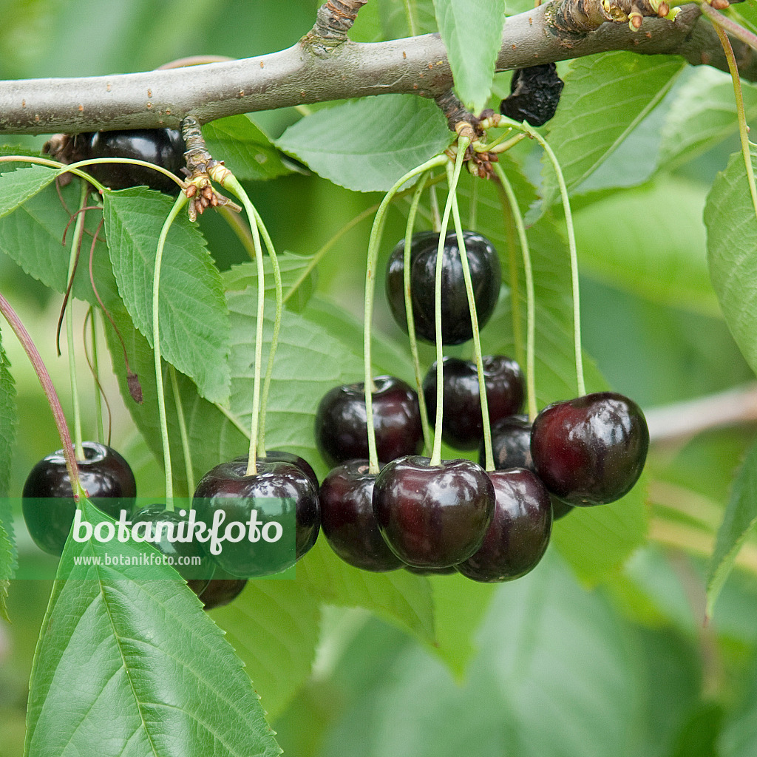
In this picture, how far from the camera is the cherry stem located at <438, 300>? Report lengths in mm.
Approximately 271 millimeters.

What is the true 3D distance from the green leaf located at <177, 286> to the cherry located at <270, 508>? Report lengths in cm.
Straight line: 5.8 centimeters.

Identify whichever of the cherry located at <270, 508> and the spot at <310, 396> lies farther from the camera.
The more distant is the spot at <310, 396>.

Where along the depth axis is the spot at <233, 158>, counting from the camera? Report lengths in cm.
The camera is 32.0 centimeters from the spot at <233, 158>.

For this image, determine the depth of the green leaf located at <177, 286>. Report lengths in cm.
It's about 28.5 centimeters away.

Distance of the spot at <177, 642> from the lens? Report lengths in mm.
264 millimeters.

